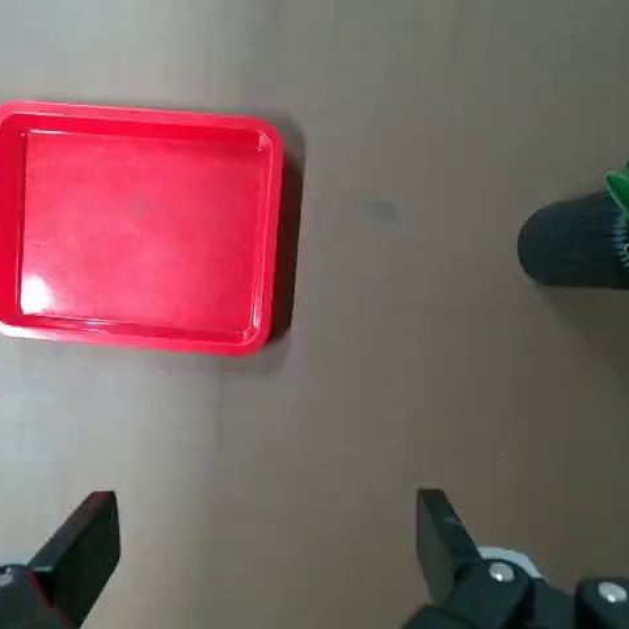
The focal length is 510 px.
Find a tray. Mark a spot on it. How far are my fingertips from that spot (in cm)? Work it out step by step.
Where the fingertips would meet: pixel (271, 494), depth ≈ 15.6 cm
Tray: pixel (133, 216), depth ≈ 59.2 cm
Ahead = object depth - fingertip depth = 59.2 - 15.6 = 43.6 cm
Right of the fingertips ≈ -18.6 cm
Down from the fingertips ≈ -17.1 cm
Total distance = √(ahead² + right² + down²) = √(43.6² + (-18.6)² + (-17.1)²) = 50.4 cm
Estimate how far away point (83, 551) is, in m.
0.116
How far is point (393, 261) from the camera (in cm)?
59.2
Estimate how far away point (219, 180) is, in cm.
58.5
